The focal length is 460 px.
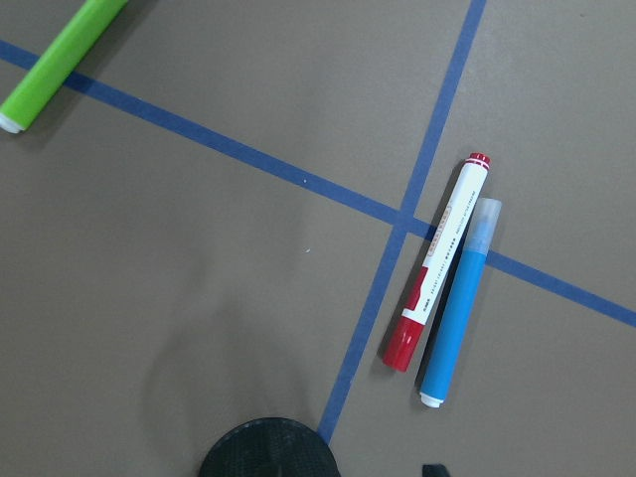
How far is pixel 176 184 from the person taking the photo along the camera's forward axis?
10.53 inches

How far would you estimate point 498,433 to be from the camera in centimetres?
29.4

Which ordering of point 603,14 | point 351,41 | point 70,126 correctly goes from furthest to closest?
point 603,14 → point 351,41 → point 70,126

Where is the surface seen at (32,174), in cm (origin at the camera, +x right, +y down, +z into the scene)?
(-15.8, -3.7, 25.5)

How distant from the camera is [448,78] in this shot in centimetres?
30.1

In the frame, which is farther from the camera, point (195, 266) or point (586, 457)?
point (586, 457)

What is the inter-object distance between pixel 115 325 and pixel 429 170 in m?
0.210

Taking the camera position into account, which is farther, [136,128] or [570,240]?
[570,240]

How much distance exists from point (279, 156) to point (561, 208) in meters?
0.193

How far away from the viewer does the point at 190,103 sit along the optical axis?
0.890 ft

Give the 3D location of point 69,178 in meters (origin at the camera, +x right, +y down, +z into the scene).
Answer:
(-0.139, -0.035, 0.258)

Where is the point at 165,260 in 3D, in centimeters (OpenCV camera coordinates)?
(-8.7, 1.2, 26.4)

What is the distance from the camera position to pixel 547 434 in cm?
29.9

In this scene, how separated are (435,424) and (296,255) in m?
0.137

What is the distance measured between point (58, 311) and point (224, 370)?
0.096 metres

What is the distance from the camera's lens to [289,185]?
0.279 metres

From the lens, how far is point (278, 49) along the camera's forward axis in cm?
28.2

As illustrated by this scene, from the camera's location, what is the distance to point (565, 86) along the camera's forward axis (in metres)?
0.316

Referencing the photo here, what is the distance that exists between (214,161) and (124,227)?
63 mm

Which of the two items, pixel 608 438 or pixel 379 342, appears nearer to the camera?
pixel 379 342

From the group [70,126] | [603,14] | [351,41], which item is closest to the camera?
[70,126]

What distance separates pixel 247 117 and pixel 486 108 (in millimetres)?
157

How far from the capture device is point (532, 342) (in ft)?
0.990
